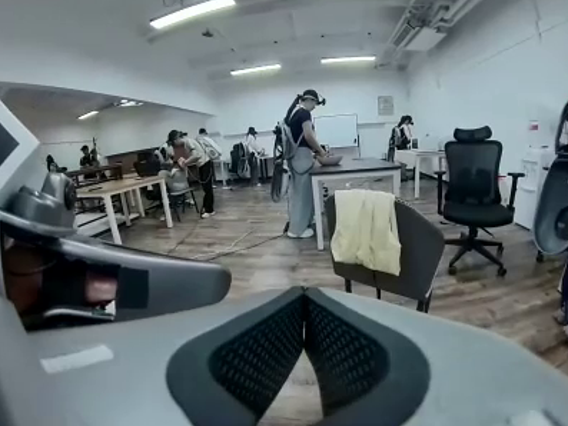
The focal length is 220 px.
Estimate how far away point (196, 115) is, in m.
5.443
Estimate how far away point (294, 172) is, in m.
2.133
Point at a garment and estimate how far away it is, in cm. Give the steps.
Position in the image: (364, 239)
Edge pixels: (365, 190), (365, 266)
Span in the image = 266 - 190 = 76 px
Physical span: about 22.7 cm
Distance from the camera = focal length * physical span / span in the image = 220 * 22.7 / 76 = 65.7 cm
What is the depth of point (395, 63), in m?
5.237
